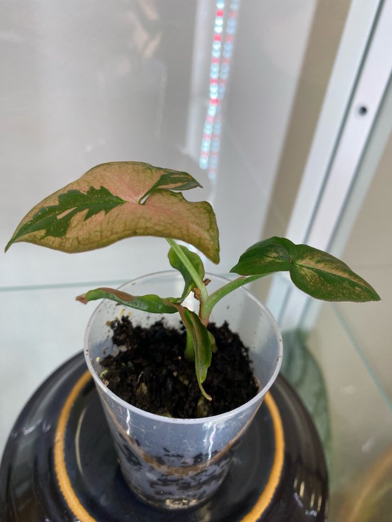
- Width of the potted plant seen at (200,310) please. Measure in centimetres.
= 12.4
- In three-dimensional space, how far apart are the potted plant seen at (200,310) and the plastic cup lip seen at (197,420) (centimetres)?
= 4.3
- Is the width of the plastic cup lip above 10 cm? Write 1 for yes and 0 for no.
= 0
